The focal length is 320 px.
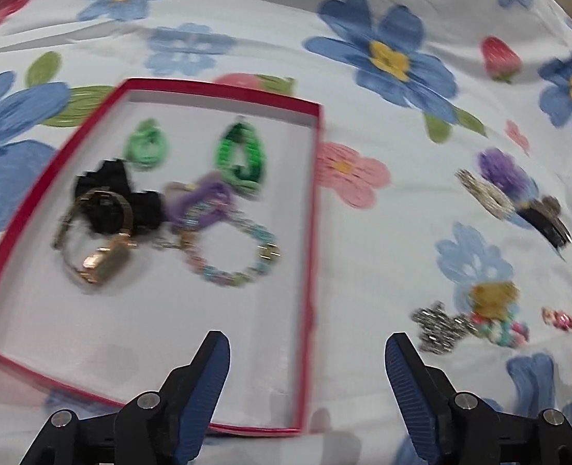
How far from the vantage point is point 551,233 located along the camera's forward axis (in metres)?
0.336

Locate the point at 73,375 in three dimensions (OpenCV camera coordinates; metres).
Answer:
(-0.126, 0.080, 0.143)

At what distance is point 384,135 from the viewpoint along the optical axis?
336mm

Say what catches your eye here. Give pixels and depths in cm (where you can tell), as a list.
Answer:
- gold watch (101, 260): 17.0 cm
- black scrunchie (107, 199): 19.8 cm
- purple tie (202, 199)
- bead bracelet (233, 253)
- red-rimmed tray (312, 238): 20.3 cm

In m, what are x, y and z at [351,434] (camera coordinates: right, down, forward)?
(0.031, 0.100, 0.134)

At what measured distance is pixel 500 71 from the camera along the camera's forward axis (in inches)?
19.46

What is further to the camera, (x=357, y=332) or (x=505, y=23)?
(x=505, y=23)

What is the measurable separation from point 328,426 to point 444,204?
24.7 centimetres

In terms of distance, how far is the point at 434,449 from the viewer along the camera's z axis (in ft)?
0.189

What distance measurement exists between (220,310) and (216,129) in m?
0.180

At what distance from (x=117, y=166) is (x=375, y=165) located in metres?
0.234

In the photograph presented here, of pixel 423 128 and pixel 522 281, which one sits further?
pixel 423 128

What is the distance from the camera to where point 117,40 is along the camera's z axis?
320 mm

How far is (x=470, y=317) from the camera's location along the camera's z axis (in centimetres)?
23.0

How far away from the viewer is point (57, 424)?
0.057 m

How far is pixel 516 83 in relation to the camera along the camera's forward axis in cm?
50.8

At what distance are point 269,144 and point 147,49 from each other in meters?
0.228

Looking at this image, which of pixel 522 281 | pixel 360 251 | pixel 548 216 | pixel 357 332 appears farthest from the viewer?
pixel 548 216
